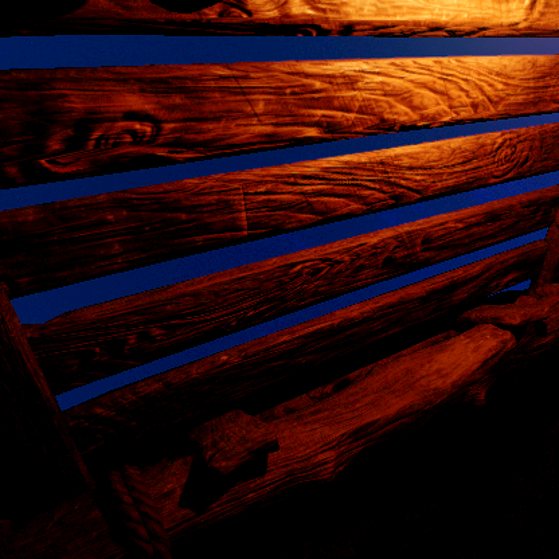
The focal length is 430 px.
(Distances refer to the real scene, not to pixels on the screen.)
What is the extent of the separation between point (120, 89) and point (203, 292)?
2.82ft

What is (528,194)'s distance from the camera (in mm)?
2983

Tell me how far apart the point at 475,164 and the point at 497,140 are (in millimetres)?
203

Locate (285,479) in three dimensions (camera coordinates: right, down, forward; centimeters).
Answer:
(4, 98, 205)

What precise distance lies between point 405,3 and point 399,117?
46 cm

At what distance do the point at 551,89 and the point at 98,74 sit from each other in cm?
253

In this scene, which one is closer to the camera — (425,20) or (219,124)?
(219,124)

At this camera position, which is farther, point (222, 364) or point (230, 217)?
point (222, 364)

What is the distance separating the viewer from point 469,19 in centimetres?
205

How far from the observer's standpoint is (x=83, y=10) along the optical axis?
1420mm

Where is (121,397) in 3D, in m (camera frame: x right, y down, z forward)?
(-0.73, 0.56, 2.07)

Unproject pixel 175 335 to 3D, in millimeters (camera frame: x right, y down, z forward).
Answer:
(-474, 266, 2057)

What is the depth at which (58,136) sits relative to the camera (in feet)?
5.06

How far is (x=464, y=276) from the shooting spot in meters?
2.92

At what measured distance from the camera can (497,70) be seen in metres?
2.29

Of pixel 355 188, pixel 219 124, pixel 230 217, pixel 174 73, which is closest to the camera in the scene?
pixel 174 73

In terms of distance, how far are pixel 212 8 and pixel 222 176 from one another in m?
0.58

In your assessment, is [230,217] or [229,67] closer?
[229,67]

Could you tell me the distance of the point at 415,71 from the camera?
206 cm

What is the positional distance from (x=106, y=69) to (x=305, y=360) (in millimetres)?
1689

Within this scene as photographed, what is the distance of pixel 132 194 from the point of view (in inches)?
67.5

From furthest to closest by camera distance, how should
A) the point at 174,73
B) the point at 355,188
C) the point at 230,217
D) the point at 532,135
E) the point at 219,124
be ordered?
the point at 532,135, the point at 355,188, the point at 230,217, the point at 219,124, the point at 174,73

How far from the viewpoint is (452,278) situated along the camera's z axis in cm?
288
